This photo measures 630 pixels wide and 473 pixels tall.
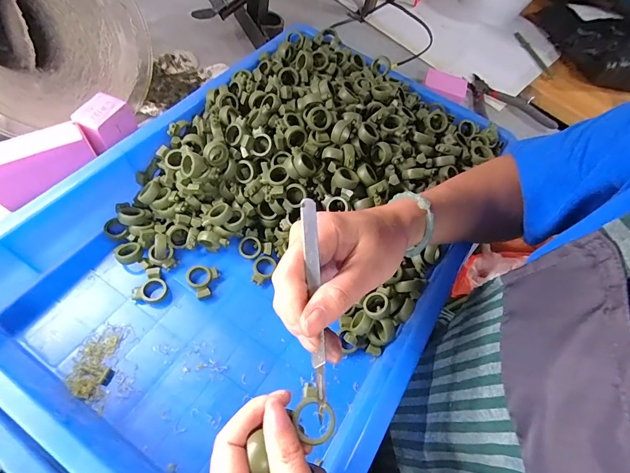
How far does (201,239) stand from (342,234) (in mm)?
204

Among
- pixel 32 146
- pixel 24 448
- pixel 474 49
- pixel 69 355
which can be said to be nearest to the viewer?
pixel 24 448

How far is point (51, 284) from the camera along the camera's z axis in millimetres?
362

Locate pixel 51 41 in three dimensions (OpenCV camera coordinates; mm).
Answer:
(-372, -276, 487)

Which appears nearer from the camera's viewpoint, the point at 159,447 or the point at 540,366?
the point at 540,366

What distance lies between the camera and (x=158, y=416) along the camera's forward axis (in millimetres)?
313

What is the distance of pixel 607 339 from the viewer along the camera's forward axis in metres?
0.18

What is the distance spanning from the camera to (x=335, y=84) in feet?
1.48

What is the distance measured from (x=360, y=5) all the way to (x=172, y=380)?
81.2 centimetres

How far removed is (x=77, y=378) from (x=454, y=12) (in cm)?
94.2

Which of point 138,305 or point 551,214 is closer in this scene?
point 551,214

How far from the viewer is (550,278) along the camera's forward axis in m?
0.22

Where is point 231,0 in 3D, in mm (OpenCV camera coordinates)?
(-136, -382, 559)

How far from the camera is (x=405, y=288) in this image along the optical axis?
354 millimetres

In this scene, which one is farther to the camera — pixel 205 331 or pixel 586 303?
pixel 205 331

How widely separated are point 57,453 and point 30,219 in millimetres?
202

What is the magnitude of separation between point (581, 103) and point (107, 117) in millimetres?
817

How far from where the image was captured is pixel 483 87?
25.25 inches

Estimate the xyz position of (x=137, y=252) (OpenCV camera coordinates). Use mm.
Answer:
(-193, 17, 375)

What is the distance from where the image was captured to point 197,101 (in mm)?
422

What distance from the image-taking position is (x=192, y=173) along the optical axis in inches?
14.57

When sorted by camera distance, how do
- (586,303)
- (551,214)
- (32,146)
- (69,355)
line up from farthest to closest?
(32,146)
(69,355)
(551,214)
(586,303)

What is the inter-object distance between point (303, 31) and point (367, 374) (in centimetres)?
49.7
